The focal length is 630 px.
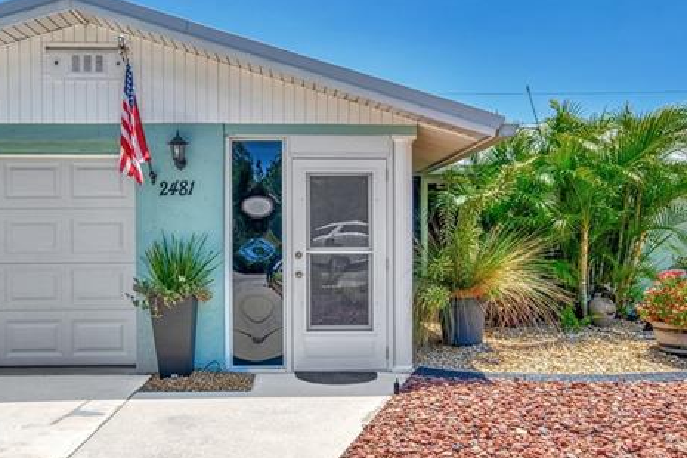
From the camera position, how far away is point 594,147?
29.6 ft

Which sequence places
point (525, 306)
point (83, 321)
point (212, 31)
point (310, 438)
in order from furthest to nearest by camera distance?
point (525, 306) → point (83, 321) → point (212, 31) → point (310, 438)

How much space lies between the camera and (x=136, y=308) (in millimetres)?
6378

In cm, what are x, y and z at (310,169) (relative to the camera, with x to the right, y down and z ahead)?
(-35, -60, 638)

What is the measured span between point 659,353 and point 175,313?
17.4 feet

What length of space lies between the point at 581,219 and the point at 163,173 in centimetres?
575

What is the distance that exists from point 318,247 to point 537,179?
4025 mm

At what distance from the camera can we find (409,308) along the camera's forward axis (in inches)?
257

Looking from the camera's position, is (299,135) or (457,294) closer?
(299,135)

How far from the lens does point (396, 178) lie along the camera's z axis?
6.44 meters

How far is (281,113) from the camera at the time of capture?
6340mm

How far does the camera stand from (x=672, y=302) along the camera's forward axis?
7081mm

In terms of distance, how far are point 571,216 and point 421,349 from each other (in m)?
3.10

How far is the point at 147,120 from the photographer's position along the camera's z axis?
6256 millimetres

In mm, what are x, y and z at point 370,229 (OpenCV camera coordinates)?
(250, 10, 6439)

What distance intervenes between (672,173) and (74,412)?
815 centimetres

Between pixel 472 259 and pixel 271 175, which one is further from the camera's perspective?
pixel 472 259

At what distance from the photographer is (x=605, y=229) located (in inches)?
359

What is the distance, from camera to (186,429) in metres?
4.65

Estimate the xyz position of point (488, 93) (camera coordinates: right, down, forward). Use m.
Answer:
(6.78, -6.42, 30.56)

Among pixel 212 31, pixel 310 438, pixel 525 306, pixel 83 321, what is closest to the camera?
pixel 310 438

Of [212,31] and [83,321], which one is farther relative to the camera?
[83,321]

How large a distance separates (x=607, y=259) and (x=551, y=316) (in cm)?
121
